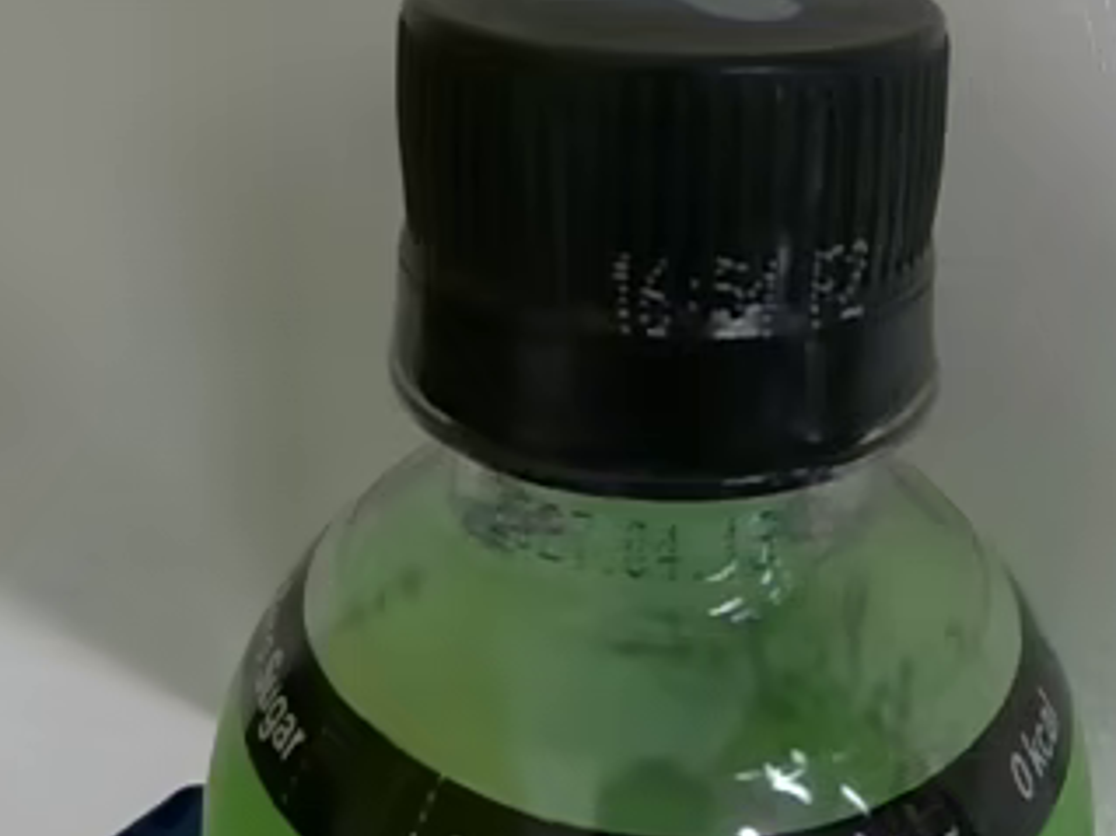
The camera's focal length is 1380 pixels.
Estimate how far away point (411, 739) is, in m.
0.075
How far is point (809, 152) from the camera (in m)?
0.065
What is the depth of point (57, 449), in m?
0.143
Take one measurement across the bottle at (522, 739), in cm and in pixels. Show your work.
Physical span ≈ 5.5 cm
Endpoints: (218, 739), (1079, 739)
Apparent span = 1079 - 218 = 861 px
